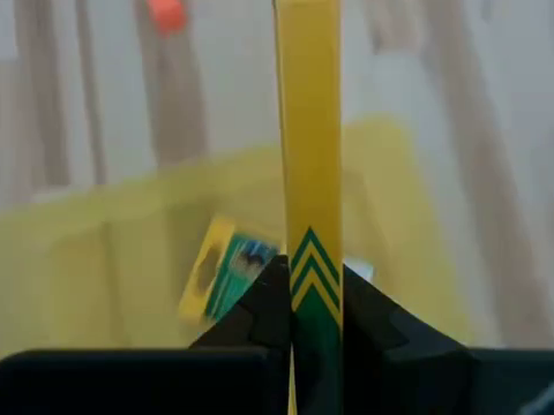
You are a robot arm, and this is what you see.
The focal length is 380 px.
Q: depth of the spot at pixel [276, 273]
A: about 9.3 centimetres
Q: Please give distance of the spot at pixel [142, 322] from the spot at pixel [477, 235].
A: about 24.5 centimetres
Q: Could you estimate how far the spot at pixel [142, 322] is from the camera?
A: about 25.0 centimetres
